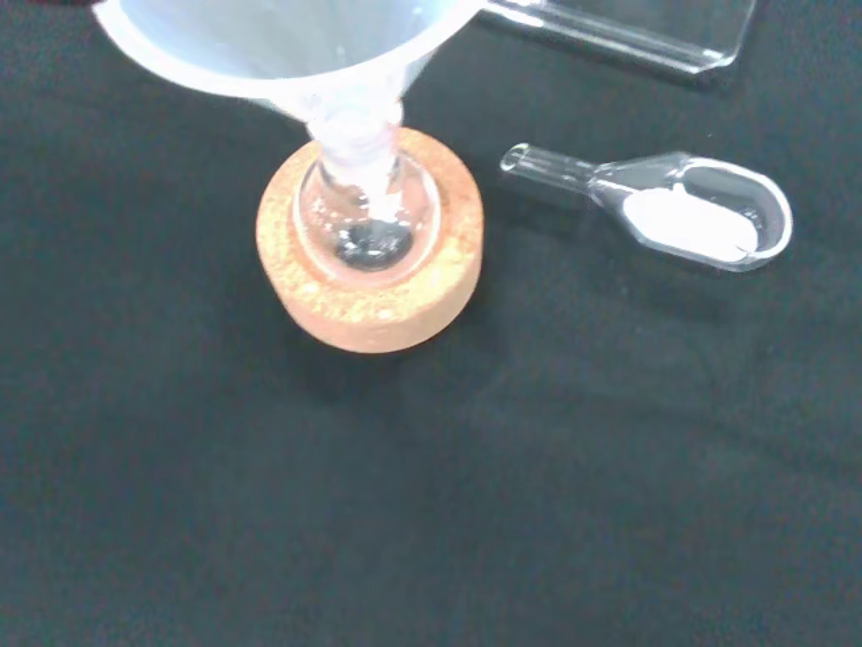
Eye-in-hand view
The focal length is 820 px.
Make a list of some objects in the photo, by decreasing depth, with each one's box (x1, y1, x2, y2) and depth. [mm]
1. clear glass scoop: [501, 144, 792, 272]; 303 mm
2. white powder: [622, 186, 758, 263]; 303 mm
3. round cork ring: [256, 128, 484, 353]; 275 mm

